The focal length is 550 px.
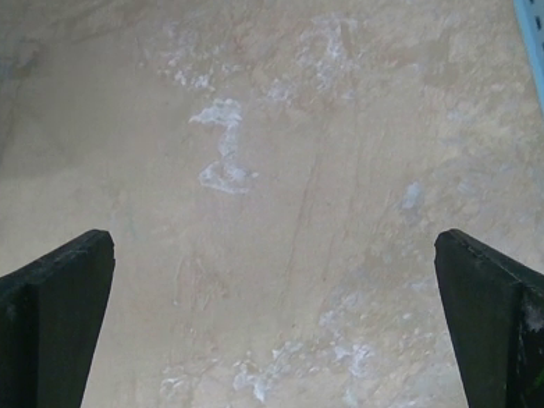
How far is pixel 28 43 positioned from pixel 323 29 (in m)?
0.196

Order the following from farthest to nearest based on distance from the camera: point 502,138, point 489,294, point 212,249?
point 212,249
point 502,138
point 489,294

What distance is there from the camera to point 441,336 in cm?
31.7

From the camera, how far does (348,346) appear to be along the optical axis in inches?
12.87

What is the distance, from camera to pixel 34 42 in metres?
0.359

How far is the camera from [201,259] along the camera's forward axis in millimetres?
342

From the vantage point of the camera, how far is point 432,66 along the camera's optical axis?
12.32 inches

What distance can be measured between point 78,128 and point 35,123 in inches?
1.24

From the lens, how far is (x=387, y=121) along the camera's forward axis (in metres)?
0.319

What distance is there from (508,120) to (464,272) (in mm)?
209

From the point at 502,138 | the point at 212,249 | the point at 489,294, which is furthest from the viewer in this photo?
the point at 212,249

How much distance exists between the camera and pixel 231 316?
1.114ft

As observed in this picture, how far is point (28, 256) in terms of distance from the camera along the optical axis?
364 millimetres

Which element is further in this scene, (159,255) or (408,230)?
(159,255)

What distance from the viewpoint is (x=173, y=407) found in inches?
13.72

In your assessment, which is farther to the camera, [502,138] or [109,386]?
[109,386]

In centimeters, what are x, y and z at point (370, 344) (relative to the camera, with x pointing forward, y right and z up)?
(32.5, 5.8, -8.3)

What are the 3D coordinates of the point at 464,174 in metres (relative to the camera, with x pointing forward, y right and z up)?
(0.312, 0.110, 0.017)

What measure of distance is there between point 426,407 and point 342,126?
0.171 m

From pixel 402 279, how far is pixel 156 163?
0.166 m

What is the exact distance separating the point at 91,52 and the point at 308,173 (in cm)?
16.2

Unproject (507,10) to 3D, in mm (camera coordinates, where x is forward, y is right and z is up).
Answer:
(304, 134, 110)

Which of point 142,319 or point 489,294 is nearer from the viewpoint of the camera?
point 489,294
